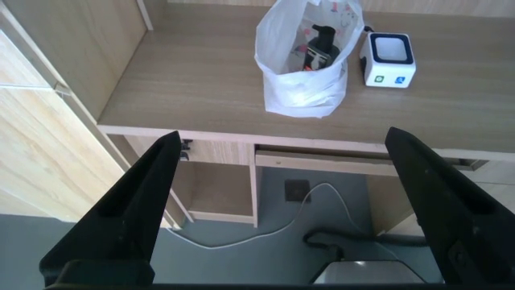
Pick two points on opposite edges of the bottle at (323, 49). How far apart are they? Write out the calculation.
Actual size ≈ 6.0 cm
Edge pixels: (307, 46), (339, 52)
Size in pixels = √((339 - 307)² + (52 - 46)²) = 33 px
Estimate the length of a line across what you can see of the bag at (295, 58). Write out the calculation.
Actual size ≈ 16.3 cm
Edge pixels: (255, 58), (345, 58)
Size in pixels = 345 - 255 = 90 px
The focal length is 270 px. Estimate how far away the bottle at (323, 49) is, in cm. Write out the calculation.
Distance from the camera = focal length × actual size / size in pixels = 270 × 6.0 / 33 = 49.1 cm
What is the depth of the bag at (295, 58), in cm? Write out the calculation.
Distance from the camera = focal length × actual size / size in pixels = 270 × 16.3 / 90 = 48.9 cm
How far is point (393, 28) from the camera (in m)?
0.70
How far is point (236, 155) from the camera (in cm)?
60.0
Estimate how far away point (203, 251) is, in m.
1.05
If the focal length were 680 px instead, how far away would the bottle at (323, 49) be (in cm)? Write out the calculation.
Distance from the camera = focal length × actual size / size in pixels = 680 × 6.0 / 33 = 123.6 cm
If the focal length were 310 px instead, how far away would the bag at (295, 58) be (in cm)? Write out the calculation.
Distance from the camera = focal length × actual size / size in pixels = 310 × 16.3 / 90 = 56.1 cm
